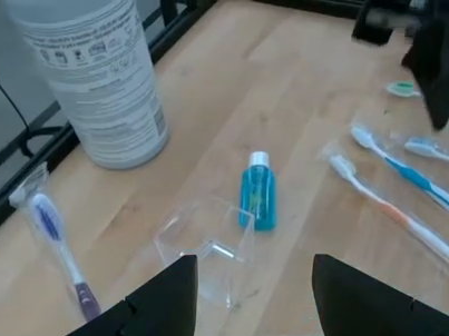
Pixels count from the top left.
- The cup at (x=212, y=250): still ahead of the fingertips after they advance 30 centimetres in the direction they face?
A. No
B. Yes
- A
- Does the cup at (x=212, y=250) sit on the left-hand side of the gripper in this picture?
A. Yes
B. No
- A
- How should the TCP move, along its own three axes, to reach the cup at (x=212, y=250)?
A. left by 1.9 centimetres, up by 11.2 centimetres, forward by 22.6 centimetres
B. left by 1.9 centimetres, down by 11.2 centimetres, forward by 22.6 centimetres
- B
